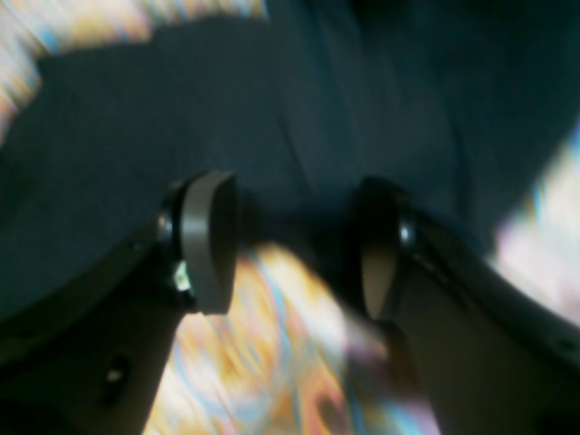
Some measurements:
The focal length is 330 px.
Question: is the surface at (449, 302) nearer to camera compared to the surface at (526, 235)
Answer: yes

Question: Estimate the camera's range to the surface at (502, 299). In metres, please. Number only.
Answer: 0.06

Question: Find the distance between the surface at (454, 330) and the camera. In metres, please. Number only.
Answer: 0.07

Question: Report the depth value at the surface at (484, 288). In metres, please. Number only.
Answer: 0.07

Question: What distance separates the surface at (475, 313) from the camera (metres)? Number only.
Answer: 0.06

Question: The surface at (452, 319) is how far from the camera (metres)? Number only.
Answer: 0.07

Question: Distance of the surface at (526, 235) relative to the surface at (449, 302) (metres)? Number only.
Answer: 0.08

